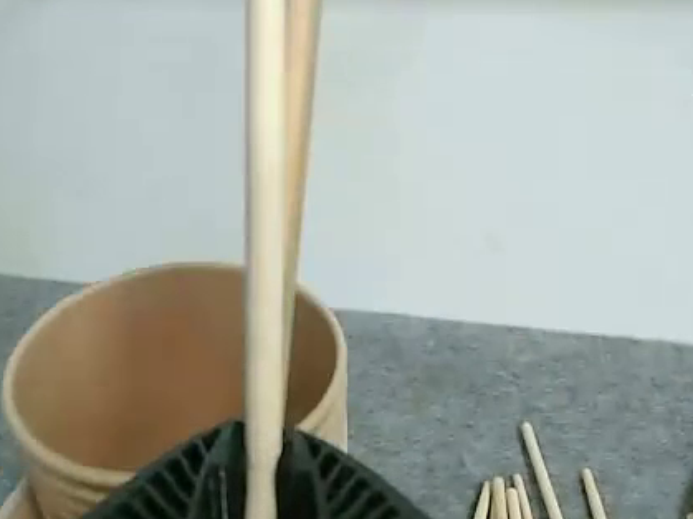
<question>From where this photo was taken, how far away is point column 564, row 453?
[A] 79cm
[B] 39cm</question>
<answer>B</answer>
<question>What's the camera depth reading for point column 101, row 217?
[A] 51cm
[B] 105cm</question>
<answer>A</answer>
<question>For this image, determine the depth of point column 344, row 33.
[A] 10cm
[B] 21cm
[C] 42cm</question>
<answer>C</answer>
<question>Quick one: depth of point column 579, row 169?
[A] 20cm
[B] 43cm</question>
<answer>B</answer>
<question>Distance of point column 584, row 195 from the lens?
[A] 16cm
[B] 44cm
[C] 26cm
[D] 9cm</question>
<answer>B</answer>
